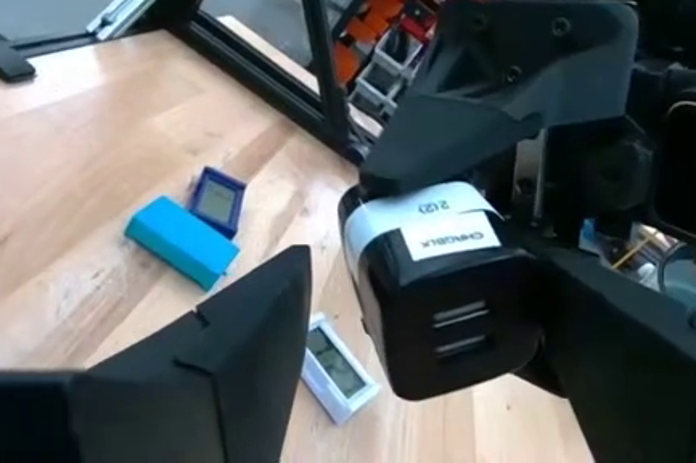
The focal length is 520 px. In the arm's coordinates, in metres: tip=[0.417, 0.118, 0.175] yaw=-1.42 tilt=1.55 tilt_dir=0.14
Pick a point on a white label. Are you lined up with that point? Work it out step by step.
White label: at (436, 233)
Going straight down, the gripper lands at: (420, 264)
Offset right in the picture ≈ -0.005 m, ignoring height (the point only appears right of the landing spot because of the viewpoint)
Offset up in the picture ≈ -0.007 m, ignoring height (the point only appears above the landing spot because of the viewpoint)
Picture right, in the arm's axes = (cos(yaw), sin(yaw)) = (cos(-1.42), sin(-1.42)) = (0.150, -0.989)
Picture up, in the arm's axes = (-sin(yaw), cos(yaw)) = (0.989, 0.150)
Move = offset right × picture right + offset up × picture up = -0.005 × (0.150, -0.989) + (-0.007) × (0.989, 0.150) = (-0.008, 0.004) m
Goal = tip + move = (0.417, 0.118) + (-0.008, 0.004) = (0.409, 0.122) m
Length of the move = √((-0.008)² + 0.004²) = 0.009 m
Lined up (within 0.02 m)? 0.009 < 0.02, so yes
